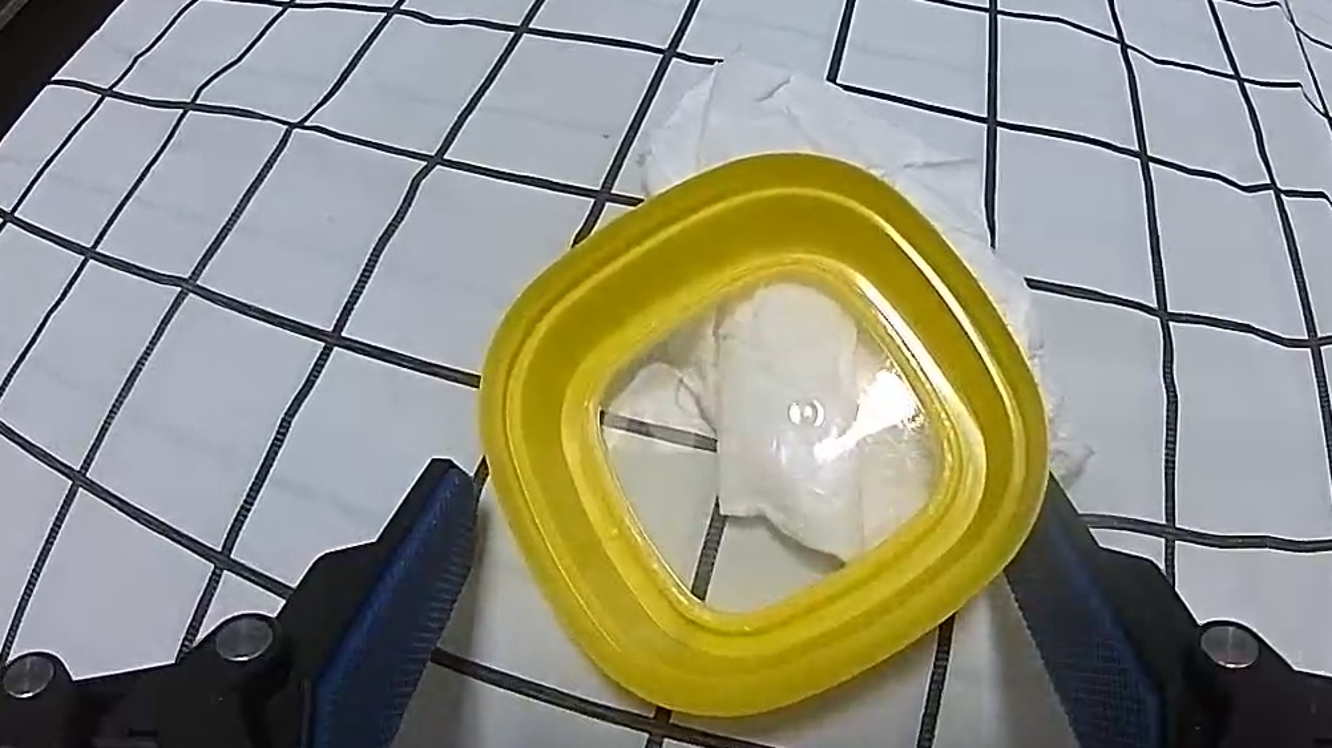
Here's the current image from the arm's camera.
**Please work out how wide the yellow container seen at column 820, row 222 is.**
approximately 76 mm

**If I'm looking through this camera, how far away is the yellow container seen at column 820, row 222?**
approximately 124 mm

